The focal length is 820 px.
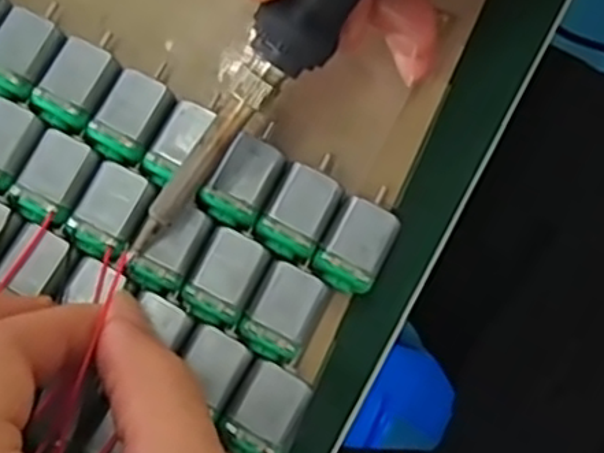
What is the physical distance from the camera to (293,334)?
23.4 centimetres

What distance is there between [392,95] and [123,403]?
0.131 metres

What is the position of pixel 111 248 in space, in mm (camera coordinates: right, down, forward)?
(-55, 6, 235)

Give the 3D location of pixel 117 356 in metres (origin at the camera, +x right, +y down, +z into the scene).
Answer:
(-0.046, 0.032, 0.203)

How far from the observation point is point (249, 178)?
24.2 cm

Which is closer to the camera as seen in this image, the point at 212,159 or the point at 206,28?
the point at 212,159

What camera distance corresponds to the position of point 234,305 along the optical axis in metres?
0.234

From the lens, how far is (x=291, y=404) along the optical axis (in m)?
0.232

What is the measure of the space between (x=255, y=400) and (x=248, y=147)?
0.240 ft

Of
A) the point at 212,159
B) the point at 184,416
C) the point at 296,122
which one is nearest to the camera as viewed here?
the point at 184,416

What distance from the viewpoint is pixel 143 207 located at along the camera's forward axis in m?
0.240

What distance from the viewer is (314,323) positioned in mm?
239

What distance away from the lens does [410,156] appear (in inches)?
10.35

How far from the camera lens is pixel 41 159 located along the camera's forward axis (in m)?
0.238

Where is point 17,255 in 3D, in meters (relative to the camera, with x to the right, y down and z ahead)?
(-0.082, 0.008, 0.233)

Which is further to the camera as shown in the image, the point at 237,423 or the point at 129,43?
the point at 129,43

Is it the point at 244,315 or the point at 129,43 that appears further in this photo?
the point at 129,43

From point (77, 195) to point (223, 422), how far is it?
0.078 meters

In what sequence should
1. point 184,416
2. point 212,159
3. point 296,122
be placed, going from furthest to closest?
point 296,122 > point 212,159 > point 184,416

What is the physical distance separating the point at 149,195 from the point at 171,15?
2.50 inches

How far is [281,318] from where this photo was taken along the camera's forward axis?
0.234 m

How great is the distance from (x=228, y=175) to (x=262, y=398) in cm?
6.5

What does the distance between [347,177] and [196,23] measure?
2.76 inches
